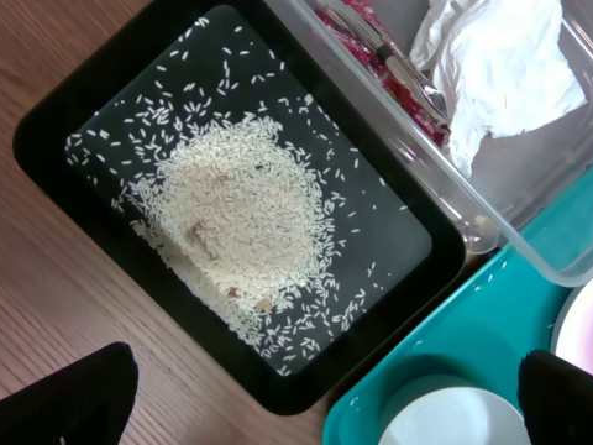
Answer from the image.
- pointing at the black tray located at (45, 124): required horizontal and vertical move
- Left by 194 mm, up by 14 mm
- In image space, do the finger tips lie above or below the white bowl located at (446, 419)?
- Above
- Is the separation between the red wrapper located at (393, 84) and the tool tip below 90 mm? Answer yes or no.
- No
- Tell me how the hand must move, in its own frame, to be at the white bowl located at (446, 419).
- Right by 99 mm, down by 226 mm, forward by 160 mm
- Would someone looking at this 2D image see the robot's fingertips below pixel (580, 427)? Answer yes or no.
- No
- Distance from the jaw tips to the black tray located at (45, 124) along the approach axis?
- 202 mm
